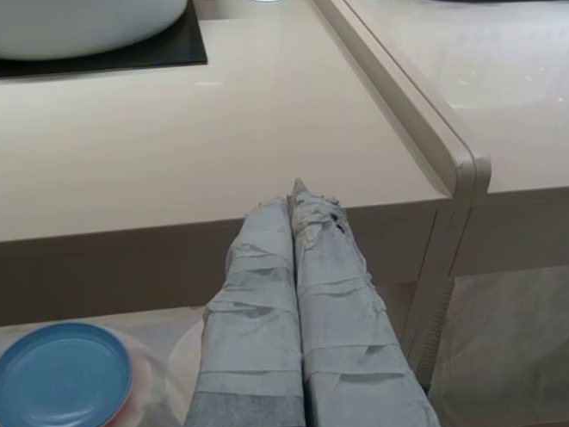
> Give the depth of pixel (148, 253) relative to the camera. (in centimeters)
40.8cm
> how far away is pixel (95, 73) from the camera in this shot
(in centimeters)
58.7cm
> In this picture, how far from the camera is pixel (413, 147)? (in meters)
0.493m
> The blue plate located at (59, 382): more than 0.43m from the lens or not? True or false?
true
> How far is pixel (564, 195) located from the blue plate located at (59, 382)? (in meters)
0.659m
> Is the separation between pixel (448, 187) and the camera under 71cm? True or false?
true
